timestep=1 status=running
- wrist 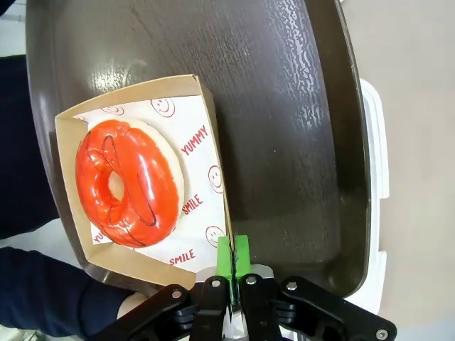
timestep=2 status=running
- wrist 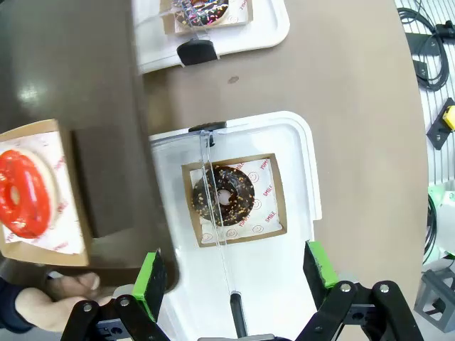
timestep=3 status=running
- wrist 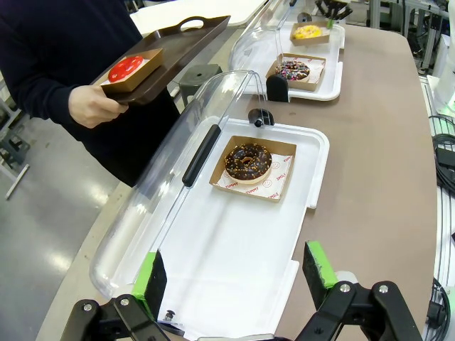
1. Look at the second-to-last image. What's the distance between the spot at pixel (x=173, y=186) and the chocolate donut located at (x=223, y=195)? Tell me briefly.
Roughly 3 inches in a straight line.
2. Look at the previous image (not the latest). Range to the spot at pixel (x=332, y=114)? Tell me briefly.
About 16 inches from the camera.
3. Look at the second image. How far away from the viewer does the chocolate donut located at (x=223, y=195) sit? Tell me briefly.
Somewhere near 15 inches.
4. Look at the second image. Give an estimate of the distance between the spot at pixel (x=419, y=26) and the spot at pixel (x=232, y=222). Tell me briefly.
I'd say 28 inches.
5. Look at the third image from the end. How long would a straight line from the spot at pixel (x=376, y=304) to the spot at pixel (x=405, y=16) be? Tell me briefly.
Approximately 20 inches.
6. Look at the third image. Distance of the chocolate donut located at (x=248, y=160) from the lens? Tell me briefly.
I'd estimate 20 inches.
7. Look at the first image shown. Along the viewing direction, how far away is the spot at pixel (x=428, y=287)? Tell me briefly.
14 inches from the camera.
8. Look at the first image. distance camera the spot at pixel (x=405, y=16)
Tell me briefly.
Its depth is about 11 inches.
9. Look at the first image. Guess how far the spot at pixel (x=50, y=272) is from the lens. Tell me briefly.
Close to 10 inches.
